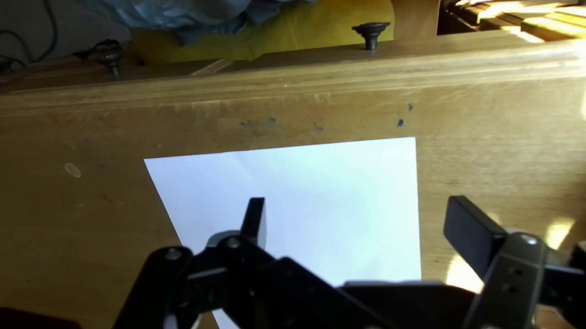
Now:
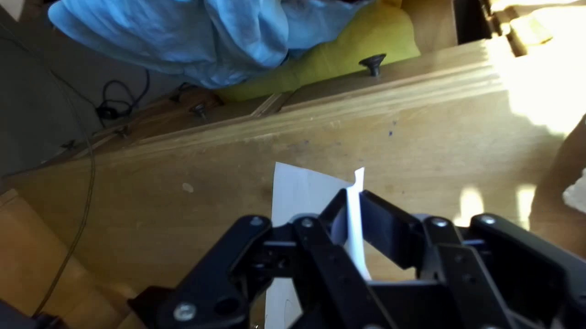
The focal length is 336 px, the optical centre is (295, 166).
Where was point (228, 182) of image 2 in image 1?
[139, 168]
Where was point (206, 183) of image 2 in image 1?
[103, 167]
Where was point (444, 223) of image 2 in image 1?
on the gripper
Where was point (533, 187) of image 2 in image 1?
[570, 222]
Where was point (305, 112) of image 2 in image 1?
[278, 74]
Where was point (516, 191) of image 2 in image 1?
[548, 225]
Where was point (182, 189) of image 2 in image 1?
[64, 172]
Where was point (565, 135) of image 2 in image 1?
out of view
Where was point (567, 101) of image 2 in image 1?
out of view
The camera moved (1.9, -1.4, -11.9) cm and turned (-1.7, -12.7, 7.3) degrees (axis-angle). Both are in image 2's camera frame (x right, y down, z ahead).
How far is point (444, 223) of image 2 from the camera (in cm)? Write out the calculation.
In image 1: it moves with the camera, so can't triangulate
Depth ≈ 12.4 cm
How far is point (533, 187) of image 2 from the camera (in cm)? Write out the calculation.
In image 1: (570, 222)
Lens distortion: small
Without the rotation = (570, 222) rotated by (1.7, 12.7, -7.3) degrees = (730, 175)
Disparity in x = 730 - 533 = 197 px
Pixels from centre = 730 - 295 = 435 px
Depth = (focal length × move right - pixels from centre × move ahead) / disparity = (336 × 1.9 - 435 × (-11.9)) / 197 = (638.4 - (-5176.5)) / 197 = 5814.9 / 197 = 29.5 cm
